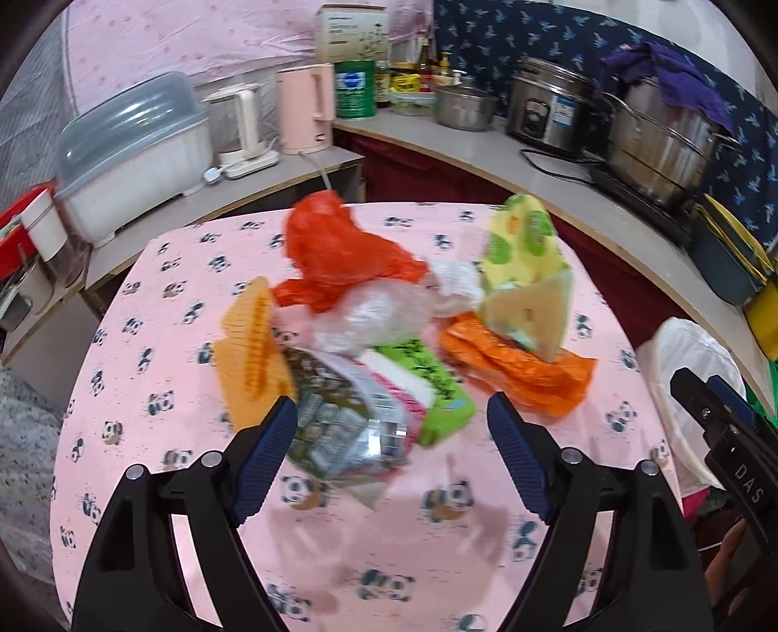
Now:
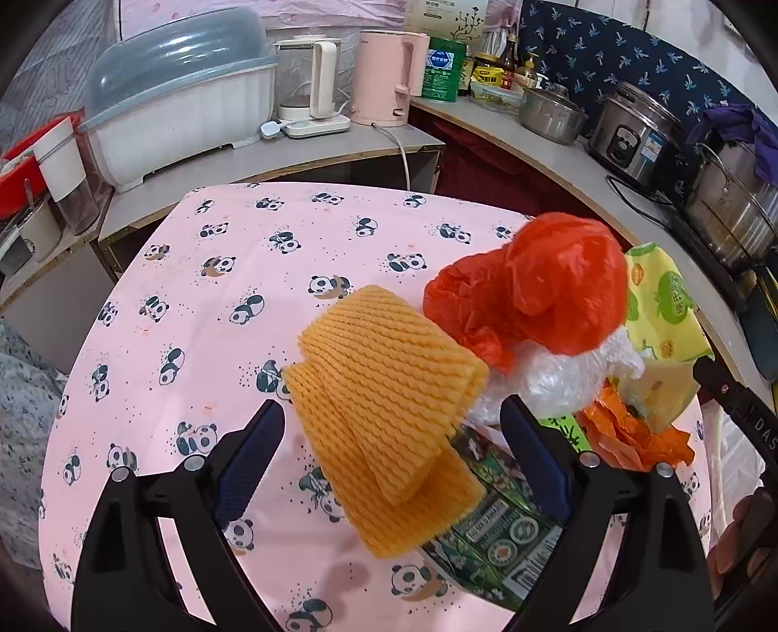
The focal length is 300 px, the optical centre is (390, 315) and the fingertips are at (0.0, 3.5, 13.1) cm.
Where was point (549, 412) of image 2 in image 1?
[372, 336]
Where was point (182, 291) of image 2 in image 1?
[150, 311]
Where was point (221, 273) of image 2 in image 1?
[176, 294]
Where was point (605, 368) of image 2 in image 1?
[439, 301]
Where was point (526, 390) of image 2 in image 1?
[344, 320]
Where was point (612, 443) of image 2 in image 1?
[485, 372]
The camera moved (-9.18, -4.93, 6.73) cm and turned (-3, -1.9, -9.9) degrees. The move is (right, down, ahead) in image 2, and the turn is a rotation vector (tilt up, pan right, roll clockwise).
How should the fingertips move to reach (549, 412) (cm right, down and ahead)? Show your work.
Same point in image 1: (372, 336)
Lens distortion: too large to triangulate
Estimated depth ≈ 13.8 cm
Right of the camera ≈ 8.5 cm
Down from the camera ≈ 5.1 cm
Offset = (right, down, depth) − fingertips = (8.5, 5.1, 13.8) − (0.0, 3.5, 13.1) = (8.5, 1.6, 0.7) cm
Between the fingers? no
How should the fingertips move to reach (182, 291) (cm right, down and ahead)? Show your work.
Same point in image 1: (150, 311)
Lens distortion: too large to triangulate
Estimated depth ≈ 23.0 cm
Right of the camera ≈ -19.4 cm
Down from the camera ≈ -2.2 cm
Offset = (right, down, depth) − fingertips = (-19.4, -2.2, 23.0) − (0.0, 3.5, 13.1) = (-19.4, -5.7, 9.9) cm
Between the fingers? no
